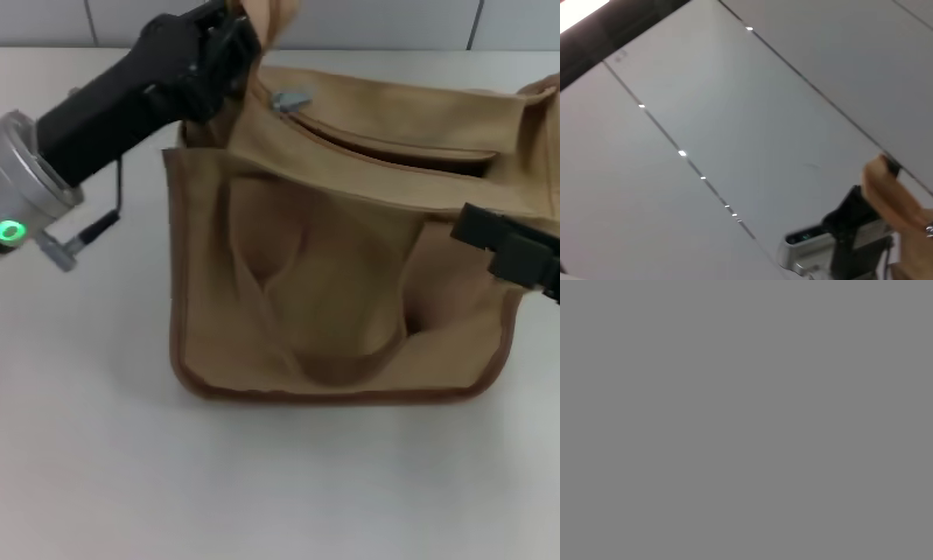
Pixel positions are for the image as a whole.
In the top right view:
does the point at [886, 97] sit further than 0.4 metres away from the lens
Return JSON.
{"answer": true}
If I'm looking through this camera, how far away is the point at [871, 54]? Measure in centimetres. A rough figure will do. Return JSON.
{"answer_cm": 87}
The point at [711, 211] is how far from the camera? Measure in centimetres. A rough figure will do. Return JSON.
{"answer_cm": 91}
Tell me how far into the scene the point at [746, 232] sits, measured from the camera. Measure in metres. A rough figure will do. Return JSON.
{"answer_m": 0.90}
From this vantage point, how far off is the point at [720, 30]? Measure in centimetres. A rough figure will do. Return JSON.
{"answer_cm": 106}
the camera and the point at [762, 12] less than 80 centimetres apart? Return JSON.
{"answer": false}
